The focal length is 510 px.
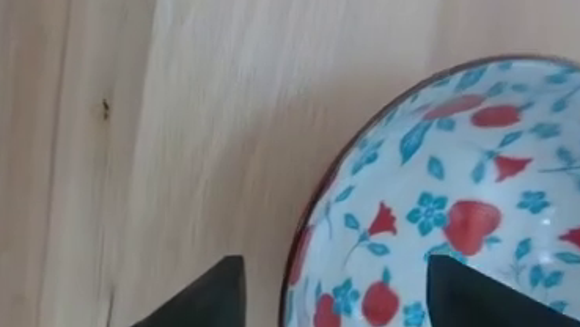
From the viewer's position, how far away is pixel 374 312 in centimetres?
16.2

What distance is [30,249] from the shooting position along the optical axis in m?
0.282

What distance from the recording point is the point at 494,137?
6.05 inches

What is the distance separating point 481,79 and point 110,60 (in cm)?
21.6

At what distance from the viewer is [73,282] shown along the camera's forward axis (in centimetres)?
29.2

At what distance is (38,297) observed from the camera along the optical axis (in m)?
0.287

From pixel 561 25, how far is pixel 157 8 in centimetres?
14.3

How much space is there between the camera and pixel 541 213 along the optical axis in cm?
16.4

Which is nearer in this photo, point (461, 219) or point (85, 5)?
point (461, 219)

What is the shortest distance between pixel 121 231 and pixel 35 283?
169mm

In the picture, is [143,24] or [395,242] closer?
[395,242]

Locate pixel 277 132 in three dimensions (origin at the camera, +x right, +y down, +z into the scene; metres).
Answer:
(-0.004, -0.010, 0.163)

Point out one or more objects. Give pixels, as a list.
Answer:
- floral mini bowl (491,261)

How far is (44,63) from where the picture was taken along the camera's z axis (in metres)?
0.271

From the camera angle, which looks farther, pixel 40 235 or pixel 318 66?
pixel 40 235

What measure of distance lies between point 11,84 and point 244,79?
173 millimetres

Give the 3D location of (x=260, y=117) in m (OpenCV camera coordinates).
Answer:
(-0.009, -0.014, 0.160)

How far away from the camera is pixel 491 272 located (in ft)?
0.557
